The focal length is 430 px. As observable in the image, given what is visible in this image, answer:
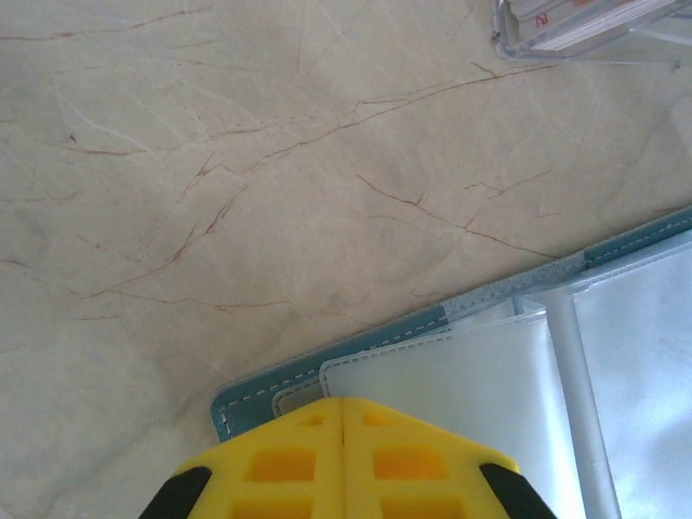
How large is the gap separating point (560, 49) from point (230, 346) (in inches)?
4.22

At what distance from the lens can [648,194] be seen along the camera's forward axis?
0.123 metres

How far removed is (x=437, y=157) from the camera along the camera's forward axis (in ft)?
0.342

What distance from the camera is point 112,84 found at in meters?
0.084

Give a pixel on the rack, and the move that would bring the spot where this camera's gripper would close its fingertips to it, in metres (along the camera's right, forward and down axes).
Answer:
(574, 26), offset (0.052, 0.002, -0.088)

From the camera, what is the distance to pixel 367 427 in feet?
0.245

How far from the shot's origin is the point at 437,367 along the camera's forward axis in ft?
0.339

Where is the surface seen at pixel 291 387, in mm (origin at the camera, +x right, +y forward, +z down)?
(-11, 95, 28)

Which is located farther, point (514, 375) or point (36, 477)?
point (514, 375)

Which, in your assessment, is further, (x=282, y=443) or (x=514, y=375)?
(x=514, y=375)

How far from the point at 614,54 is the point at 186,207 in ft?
0.399

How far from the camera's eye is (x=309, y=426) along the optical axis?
0.252 feet

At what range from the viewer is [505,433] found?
0.110 metres

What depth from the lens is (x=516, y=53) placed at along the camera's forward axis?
0.107m

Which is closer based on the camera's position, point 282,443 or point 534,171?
point 282,443

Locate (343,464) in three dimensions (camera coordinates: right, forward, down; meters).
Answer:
(0.001, 0.063, 0.030)

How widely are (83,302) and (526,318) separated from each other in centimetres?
10.2

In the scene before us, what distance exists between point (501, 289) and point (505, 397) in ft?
0.092
